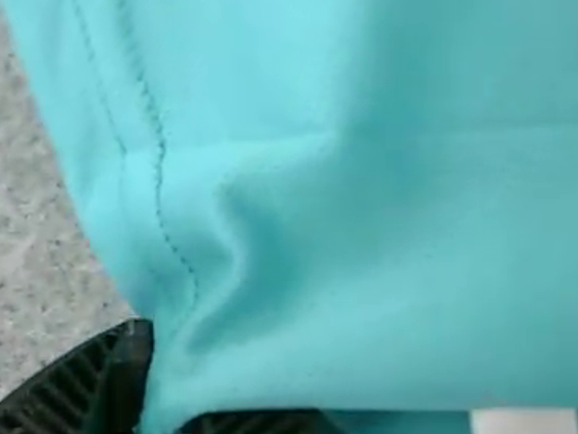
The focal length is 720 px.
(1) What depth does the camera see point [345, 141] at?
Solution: Around 4 in.
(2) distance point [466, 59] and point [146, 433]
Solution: Around 3 in.
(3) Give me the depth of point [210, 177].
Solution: Around 4 in.
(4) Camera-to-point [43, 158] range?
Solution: Around 5 in.
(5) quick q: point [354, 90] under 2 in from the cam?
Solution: No.
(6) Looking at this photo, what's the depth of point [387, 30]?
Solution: Around 4 in.
